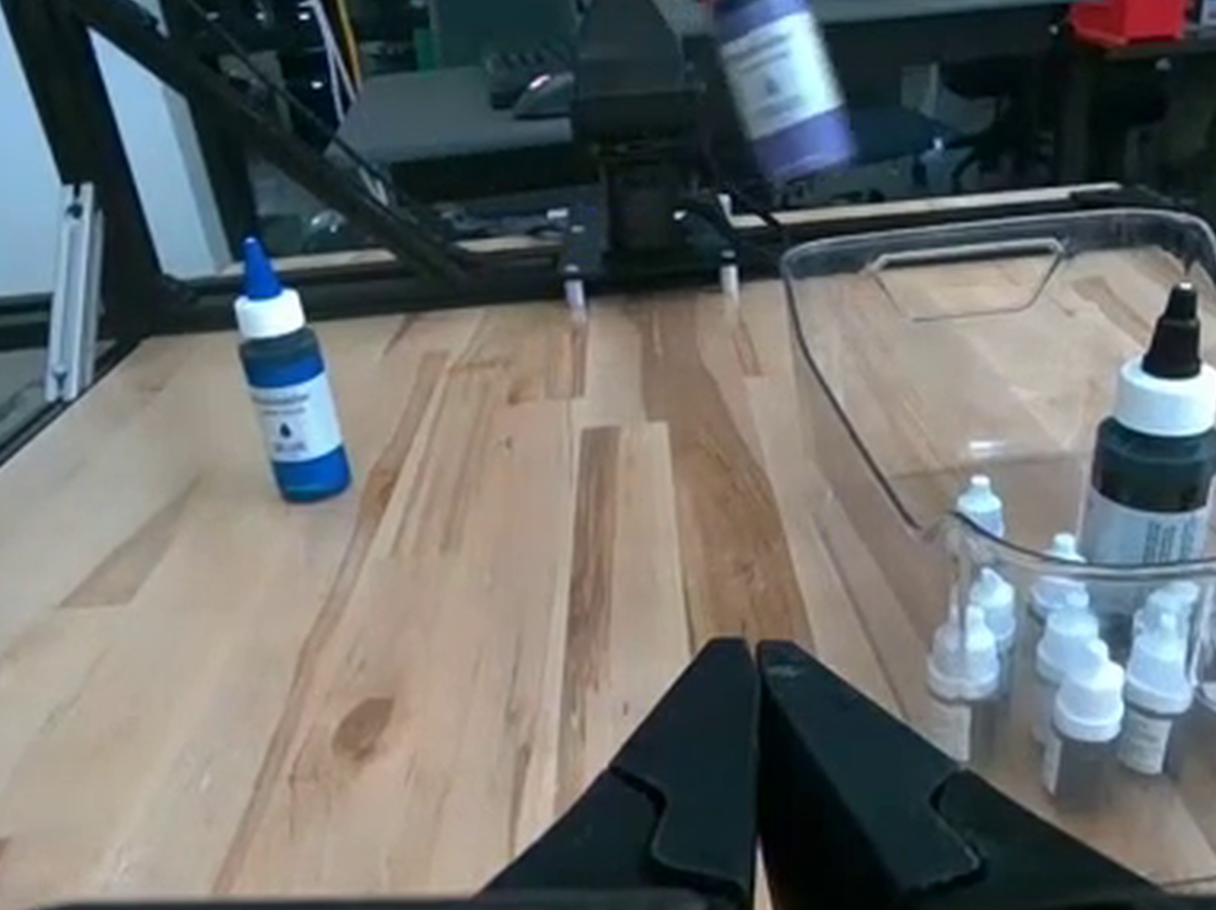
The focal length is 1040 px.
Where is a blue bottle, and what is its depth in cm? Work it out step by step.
Pixel: (281, 351)
Endpoints: (248, 239), (321, 496)
Size in the image = √((321 - 248)² + (496 - 239)²) = 267 px
Real size ≈ 11.9 cm
Distance = focal length × real size / size in the image = 1040 × 11.9 / 267 = 46.4 cm
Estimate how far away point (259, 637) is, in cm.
39.1
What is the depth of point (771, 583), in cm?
39.6
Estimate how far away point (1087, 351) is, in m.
0.570
